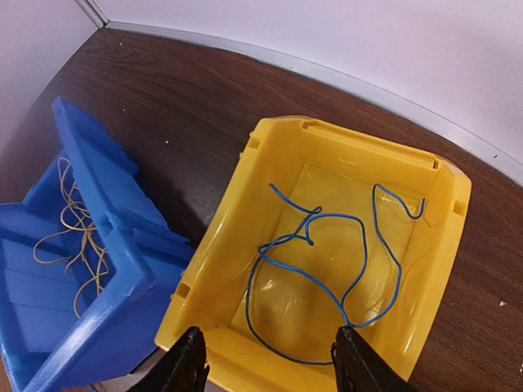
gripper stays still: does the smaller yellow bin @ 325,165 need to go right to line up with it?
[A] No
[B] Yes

[A]

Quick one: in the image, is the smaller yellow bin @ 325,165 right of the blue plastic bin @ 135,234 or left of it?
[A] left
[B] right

[B]

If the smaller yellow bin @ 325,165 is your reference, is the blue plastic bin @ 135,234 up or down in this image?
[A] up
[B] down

[B]

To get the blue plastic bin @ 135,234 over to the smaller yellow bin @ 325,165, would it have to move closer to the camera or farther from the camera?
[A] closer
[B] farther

[B]

